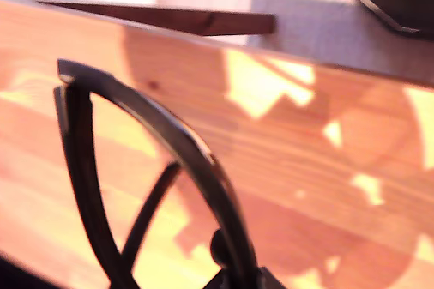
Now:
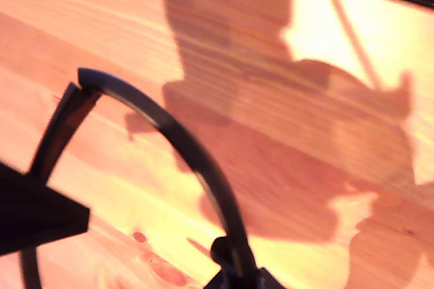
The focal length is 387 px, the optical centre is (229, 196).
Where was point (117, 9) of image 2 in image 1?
hidden
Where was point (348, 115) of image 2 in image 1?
[385, 194]
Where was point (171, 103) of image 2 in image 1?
hidden
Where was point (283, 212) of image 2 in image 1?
[329, 286]
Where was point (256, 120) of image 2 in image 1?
[292, 201]
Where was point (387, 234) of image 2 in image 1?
out of view
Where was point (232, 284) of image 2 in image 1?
on the gripper
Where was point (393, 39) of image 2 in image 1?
[421, 123]
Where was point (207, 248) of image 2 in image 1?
out of view
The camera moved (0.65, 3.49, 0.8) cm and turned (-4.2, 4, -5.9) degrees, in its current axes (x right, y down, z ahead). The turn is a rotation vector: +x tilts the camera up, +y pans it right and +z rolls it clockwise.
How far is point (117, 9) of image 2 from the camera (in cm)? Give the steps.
Same point in image 1: hidden, so can't triangulate
Estimated depth: about 26.1 cm
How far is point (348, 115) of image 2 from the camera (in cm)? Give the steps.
Same point in image 1: (385, 194)
Lens distortion: small
Without the rotation = (385, 194) rotated by (4.2, -4, 5.9) degrees = (355, 180)
Parallax in y = 180 - 115 = 65 px
Pixels from centre = 180 - 196 = -16 px
Depth = (focal length * move down - pixels from centre * move ahead) / parallax = (387 * 3.49 - (-16) * 0.8) / 65 = (1350.63 - (-12.8)) / 65 = 1363.43 / 65 = 21.0 cm
